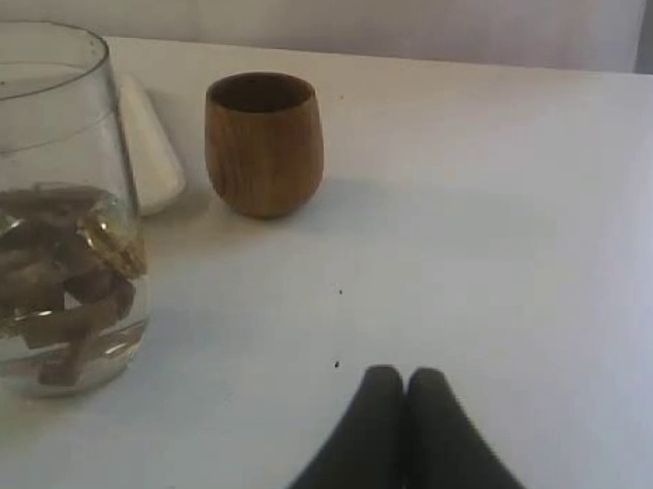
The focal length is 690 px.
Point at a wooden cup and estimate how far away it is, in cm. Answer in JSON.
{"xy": [264, 122], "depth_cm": 41.2}
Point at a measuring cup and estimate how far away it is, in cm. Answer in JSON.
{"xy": [49, 265], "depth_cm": 28.4}
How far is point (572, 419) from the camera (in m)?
0.333
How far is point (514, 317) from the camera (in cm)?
39.3
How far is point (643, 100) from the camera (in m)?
0.661
